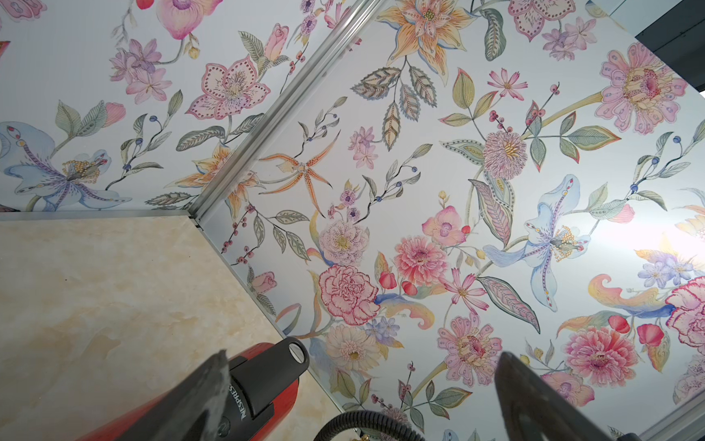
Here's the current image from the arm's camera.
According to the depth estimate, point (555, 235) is 56 centimetres from the camera.
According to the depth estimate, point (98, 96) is 39 centimetres from the camera.
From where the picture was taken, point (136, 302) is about 45 centimetres away.
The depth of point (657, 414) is 53 centimetres.
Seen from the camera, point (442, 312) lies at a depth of 62 centimetres.
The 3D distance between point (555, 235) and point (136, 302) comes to 78 centimetres.
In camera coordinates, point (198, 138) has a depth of 58 centimetres.
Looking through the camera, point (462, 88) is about 59 centimetres away.
